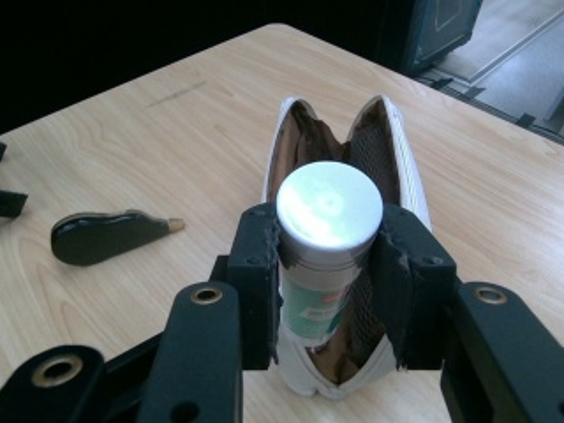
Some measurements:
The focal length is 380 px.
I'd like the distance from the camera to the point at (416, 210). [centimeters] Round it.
21 centimeters or so.
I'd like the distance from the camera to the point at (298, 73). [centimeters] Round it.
52 centimeters, roughly.
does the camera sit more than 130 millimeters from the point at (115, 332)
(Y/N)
Y
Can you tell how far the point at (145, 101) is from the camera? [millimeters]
About 485 millimeters.
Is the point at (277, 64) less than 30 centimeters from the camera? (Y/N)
N
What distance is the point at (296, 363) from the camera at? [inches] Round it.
Somewhere near 8 inches.
